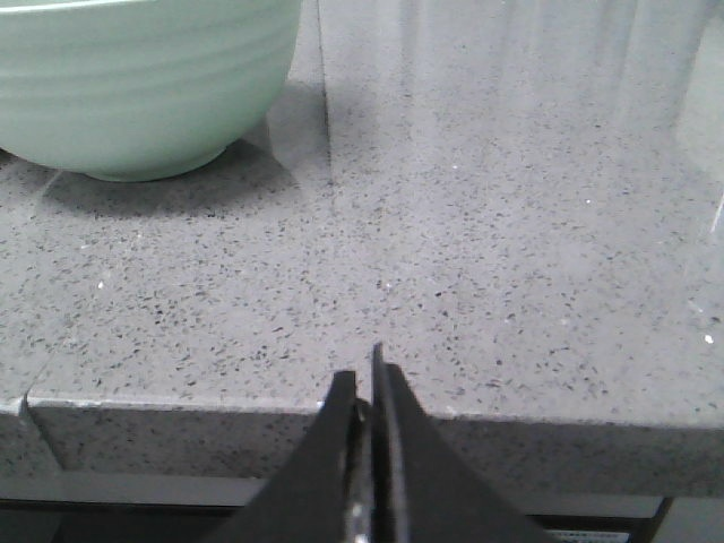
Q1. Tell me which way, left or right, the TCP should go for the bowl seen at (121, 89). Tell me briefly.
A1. The bowl? left.

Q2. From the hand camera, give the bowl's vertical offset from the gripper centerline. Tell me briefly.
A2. Target offset 0.055 m up.

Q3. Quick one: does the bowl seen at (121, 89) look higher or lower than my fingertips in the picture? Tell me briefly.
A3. The bowl seen at (121, 89) is higher in the picture.

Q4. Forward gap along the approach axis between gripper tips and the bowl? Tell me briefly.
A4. 0.133 m in the pointing direction.

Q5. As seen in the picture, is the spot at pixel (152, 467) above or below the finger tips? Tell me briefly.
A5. In the picture, the spot at pixel (152, 467) is below the finger tips.

